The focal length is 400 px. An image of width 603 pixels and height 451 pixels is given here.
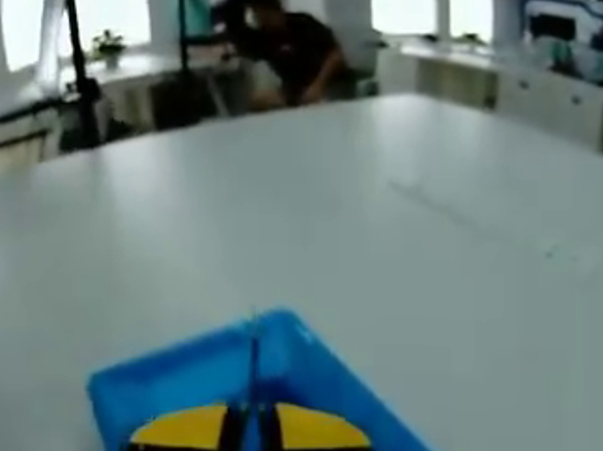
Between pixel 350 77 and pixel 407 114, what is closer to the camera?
pixel 407 114

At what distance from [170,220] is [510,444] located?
401 millimetres

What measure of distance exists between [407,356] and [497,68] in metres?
2.722

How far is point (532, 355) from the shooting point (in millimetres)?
260

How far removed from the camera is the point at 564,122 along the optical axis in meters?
1.968

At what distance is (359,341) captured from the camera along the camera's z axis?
11.15 inches

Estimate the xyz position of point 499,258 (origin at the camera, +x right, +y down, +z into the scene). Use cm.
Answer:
(20.7, 3.5, 37.7)

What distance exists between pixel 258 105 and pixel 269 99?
0.238ft

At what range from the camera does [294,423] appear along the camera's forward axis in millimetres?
93

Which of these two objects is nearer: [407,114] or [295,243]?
[295,243]

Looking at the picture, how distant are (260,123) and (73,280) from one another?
1.841ft

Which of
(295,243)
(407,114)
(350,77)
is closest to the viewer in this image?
(295,243)

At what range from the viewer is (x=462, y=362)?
26.1 centimetres

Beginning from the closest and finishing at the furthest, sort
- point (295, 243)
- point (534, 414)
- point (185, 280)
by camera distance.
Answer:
point (534, 414) → point (185, 280) → point (295, 243)

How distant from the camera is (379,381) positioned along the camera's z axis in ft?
0.819

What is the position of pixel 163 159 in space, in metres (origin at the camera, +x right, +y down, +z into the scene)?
(-0.228, -0.110, 0.624)

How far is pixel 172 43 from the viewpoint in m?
3.731

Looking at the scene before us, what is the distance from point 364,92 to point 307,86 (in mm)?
399

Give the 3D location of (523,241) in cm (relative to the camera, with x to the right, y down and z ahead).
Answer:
(25.6, 2.0, 40.4)

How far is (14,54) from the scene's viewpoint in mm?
2882

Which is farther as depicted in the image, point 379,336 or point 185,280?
point 185,280

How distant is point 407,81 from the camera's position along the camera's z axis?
2832 millimetres

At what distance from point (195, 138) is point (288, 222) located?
377 millimetres
